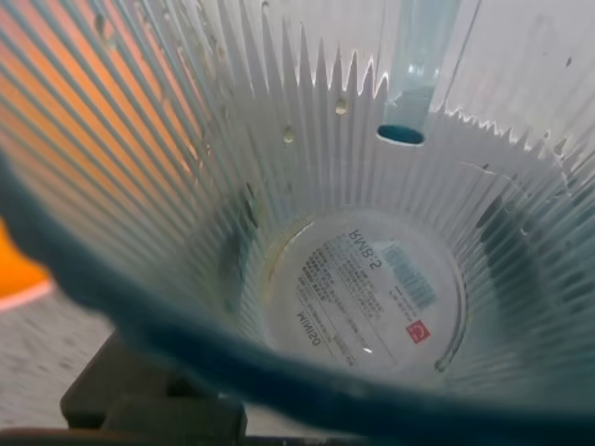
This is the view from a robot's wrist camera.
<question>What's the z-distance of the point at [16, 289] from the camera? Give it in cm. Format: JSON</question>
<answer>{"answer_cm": 19.1}</answer>
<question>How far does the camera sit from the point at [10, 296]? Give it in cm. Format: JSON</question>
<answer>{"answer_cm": 18.7}</answer>
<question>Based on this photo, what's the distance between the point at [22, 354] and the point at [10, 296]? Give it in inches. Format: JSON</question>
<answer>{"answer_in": 3.0}</answer>
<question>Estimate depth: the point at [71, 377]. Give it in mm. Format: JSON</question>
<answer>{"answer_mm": 243}</answer>
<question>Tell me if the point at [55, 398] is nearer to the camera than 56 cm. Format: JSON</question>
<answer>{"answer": true}</answer>
